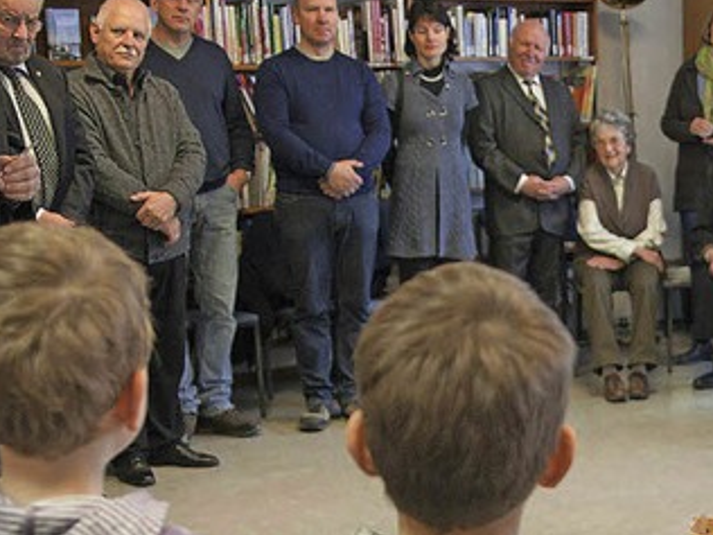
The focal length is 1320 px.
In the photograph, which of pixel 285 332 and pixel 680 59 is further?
pixel 680 59

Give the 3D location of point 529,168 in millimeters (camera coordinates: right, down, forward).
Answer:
(763, -438, 5849)

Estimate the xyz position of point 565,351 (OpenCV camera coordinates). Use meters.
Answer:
(0.18, 0.07, 1.15)

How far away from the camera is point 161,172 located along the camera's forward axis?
15.5 feet

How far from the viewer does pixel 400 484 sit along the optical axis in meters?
1.16

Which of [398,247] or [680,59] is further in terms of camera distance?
[680,59]

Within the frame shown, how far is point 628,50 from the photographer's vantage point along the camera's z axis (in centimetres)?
722

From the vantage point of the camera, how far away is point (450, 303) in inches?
45.5

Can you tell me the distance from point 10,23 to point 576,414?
2704mm

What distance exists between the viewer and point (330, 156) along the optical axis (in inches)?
209

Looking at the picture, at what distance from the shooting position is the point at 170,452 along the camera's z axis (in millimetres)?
4849

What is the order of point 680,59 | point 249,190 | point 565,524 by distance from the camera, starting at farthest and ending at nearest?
point 680,59, point 249,190, point 565,524

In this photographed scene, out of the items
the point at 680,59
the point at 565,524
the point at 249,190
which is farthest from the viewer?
the point at 680,59

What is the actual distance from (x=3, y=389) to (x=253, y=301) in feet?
14.7

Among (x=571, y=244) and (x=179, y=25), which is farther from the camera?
(x=571, y=244)

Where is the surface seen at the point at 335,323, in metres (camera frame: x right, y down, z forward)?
(-0.09, 0.25, 5.75)

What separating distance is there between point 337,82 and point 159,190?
1020 millimetres

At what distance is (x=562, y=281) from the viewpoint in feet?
19.8

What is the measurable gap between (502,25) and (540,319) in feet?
19.1

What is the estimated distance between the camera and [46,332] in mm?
1304

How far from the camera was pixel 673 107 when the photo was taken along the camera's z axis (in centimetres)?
676

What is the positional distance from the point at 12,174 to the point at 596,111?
5.10 m

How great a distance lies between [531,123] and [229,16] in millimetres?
1472
